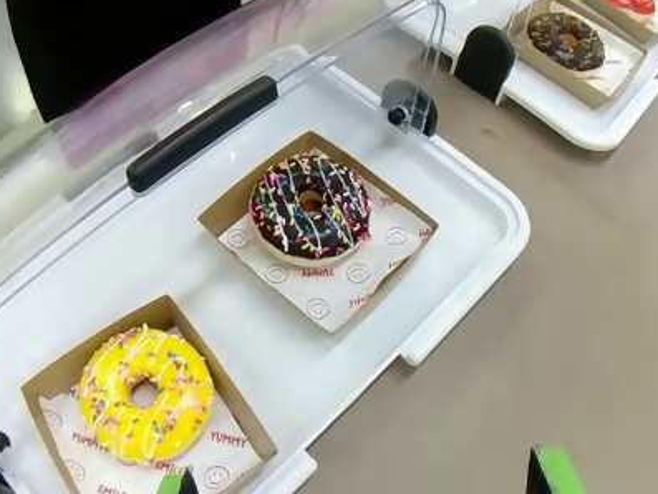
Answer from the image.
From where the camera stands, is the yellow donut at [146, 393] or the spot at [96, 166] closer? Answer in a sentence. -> From the camera's viewpoint, the closer of the yellow donut at [146, 393] and the spot at [96, 166] is the spot at [96, 166].
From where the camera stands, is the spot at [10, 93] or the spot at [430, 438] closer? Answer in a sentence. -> From the camera's viewpoint, the closer of the spot at [10, 93] and the spot at [430, 438] is the spot at [430, 438].
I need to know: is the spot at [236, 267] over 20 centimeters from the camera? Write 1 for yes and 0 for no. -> 1
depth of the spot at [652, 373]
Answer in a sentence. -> The spot at [652, 373] lies at roughly 45.2 centimeters from the camera.
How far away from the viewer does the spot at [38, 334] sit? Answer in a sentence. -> The depth of the spot at [38, 334] is 42.9 centimeters.
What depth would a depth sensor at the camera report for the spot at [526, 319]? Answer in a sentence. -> From the lens, the spot at [526, 319] is about 47.0 centimeters away.
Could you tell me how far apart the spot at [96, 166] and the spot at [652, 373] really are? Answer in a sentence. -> The spot at [96, 166] and the spot at [652, 373] are 45.1 centimeters apart.
